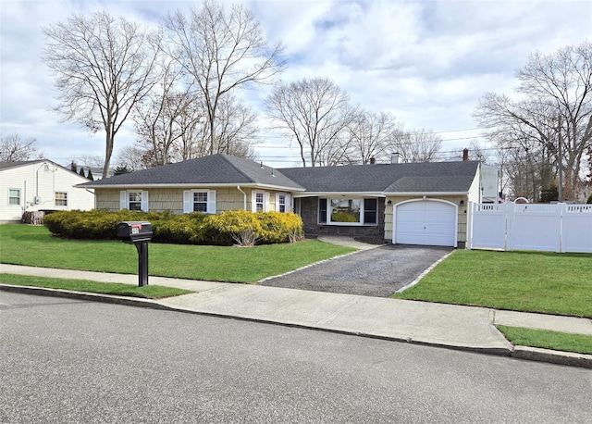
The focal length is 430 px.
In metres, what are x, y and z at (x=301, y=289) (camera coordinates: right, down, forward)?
(0.11, 1.66, 9.23)

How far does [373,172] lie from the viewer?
2520cm

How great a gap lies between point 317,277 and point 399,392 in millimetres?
6552

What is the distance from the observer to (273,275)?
10.8m

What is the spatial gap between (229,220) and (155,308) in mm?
10077

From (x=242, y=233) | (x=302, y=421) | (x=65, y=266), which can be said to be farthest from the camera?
(x=242, y=233)

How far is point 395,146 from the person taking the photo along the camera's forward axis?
2136 inches

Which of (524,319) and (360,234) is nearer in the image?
(524,319)

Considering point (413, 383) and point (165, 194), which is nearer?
point (413, 383)

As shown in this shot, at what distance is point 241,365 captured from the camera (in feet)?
15.8

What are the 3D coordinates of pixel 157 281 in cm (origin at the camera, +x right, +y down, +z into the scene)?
(-318, 161, 988)

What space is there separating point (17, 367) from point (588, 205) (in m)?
17.8

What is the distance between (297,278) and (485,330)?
5103 mm

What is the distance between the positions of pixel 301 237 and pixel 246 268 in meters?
9.08

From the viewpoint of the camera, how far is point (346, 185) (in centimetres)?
2381

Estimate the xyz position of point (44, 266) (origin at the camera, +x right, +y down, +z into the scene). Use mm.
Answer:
(-7076, 1525, 12094)

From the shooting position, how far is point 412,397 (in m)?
4.04

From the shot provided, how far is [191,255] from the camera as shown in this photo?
14195 mm

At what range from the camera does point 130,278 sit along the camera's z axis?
33.8ft

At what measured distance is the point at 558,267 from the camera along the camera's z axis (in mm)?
12031

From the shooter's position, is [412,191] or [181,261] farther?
[412,191]

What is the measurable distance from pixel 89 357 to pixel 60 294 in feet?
14.4

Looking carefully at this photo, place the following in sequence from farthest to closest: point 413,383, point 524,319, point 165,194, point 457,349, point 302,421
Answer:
point 165,194
point 524,319
point 457,349
point 413,383
point 302,421
